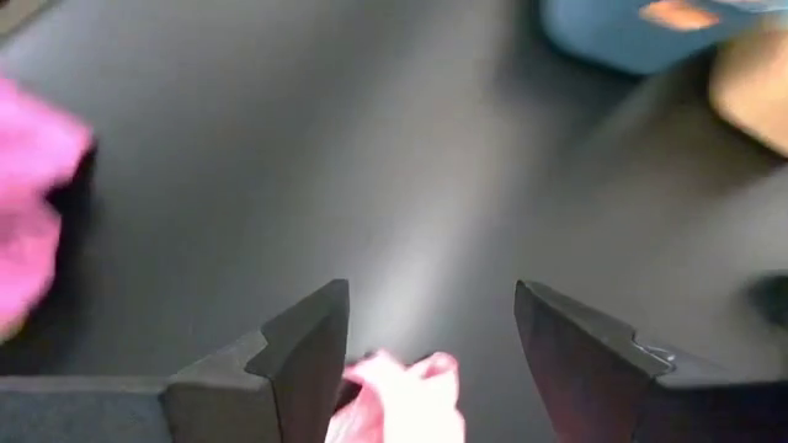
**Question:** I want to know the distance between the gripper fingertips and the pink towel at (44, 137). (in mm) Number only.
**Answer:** 294

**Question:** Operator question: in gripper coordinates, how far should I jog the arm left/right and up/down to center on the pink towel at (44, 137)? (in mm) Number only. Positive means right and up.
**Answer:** [-242, 21]

